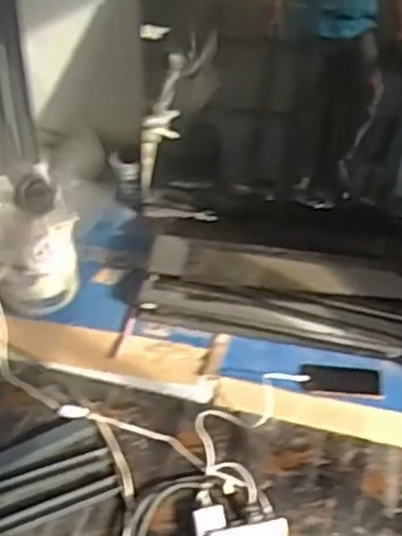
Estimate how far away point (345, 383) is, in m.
1.674
